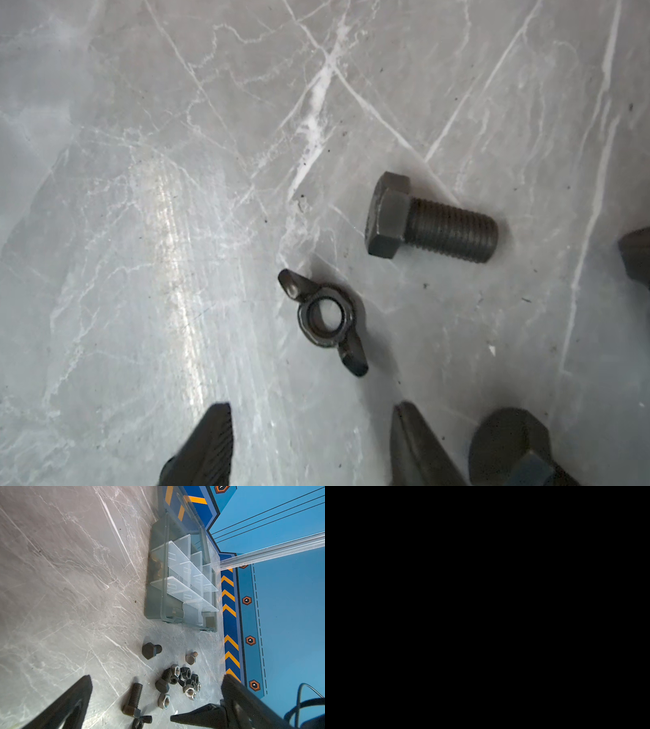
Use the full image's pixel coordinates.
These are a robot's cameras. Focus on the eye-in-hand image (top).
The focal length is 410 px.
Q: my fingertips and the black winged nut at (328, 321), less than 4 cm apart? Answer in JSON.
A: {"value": false}
